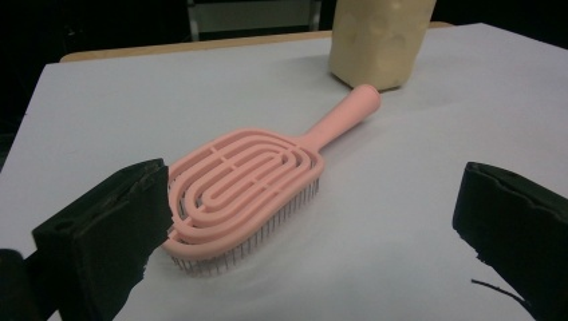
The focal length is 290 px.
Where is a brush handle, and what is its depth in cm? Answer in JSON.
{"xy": [359, 103], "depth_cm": 25.9}
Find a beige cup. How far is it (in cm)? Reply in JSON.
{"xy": [379, 26], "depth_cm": 28.6}
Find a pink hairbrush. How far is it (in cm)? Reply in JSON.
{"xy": [243, 181], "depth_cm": 17.4}
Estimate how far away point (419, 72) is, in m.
0.398
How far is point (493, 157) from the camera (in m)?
0.262
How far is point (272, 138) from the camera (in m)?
0.215
